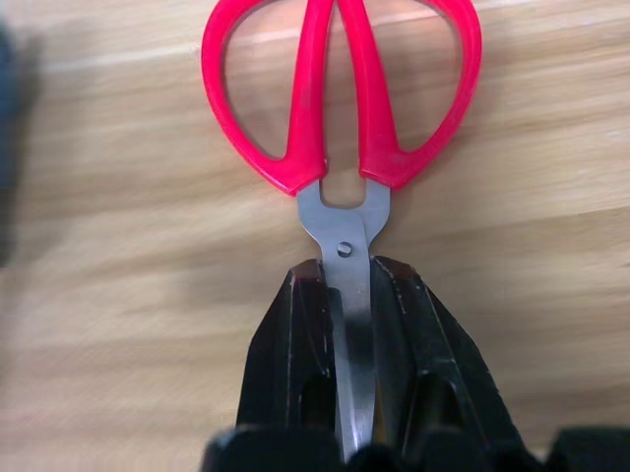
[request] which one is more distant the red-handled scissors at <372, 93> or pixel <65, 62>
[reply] pixel <65, 62>
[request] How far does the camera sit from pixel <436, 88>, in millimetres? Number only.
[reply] 124
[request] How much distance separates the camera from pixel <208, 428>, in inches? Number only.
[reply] 4.2
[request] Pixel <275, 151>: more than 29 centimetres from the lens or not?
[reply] No
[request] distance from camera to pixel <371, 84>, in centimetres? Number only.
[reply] 12.1
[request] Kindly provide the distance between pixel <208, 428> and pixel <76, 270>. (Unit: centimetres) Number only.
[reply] 6.3
